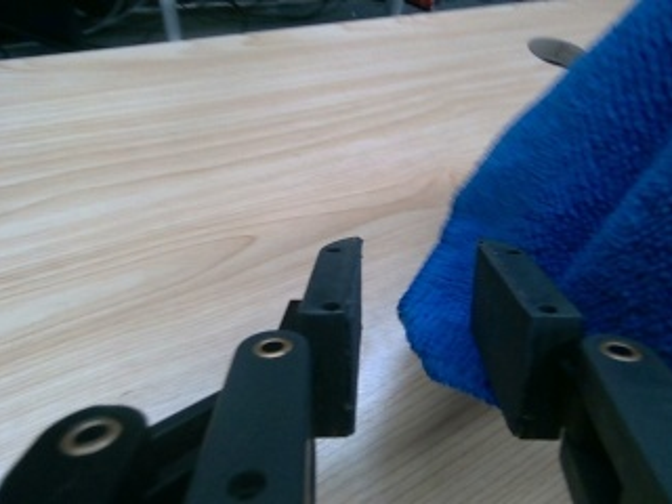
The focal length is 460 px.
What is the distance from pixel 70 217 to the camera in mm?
193

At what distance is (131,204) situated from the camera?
20.0 cm

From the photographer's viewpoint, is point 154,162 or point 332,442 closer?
point 332,442

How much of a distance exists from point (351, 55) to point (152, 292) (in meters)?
0.210

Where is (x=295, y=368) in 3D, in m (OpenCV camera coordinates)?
(-0.006, 0.016, 0.064)

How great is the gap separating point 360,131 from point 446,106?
6.3cm

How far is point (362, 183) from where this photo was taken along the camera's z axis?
0.218 m

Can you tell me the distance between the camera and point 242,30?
1678 millimetres

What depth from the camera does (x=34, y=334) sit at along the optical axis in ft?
0.518

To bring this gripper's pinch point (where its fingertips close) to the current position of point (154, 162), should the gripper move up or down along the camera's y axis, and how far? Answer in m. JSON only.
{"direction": "up", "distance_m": 0.049}

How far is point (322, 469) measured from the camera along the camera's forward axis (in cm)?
13.4

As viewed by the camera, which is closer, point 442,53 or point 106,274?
point 106,274

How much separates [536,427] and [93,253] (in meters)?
0.168

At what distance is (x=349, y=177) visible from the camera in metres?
0.220

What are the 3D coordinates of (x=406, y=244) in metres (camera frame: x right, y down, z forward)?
(0.031, -0.003, 0.194)

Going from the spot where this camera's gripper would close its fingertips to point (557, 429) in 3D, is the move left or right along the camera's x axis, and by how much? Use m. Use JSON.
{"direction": "right", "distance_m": 0.019}

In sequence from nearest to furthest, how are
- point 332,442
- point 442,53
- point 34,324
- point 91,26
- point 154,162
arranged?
1. point 332,442
2. point 34,324
3. point 154,162
4. point 442,53
5. point 91,26

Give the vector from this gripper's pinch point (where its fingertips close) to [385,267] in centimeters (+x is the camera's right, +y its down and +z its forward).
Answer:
(0.1, -0.1, 7.3)

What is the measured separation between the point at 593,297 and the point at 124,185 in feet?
0.621

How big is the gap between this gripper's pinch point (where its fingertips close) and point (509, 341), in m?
0.036

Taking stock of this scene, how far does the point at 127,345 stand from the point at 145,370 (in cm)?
1.2

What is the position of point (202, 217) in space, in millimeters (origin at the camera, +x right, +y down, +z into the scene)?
(-56, -15, 198)

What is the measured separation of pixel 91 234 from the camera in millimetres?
188

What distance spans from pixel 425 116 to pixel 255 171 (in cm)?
10.7

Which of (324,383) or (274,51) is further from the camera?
(274,51)

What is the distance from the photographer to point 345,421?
3.11 inches

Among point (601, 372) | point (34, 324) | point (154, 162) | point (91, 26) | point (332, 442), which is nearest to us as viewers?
point (601, 372)
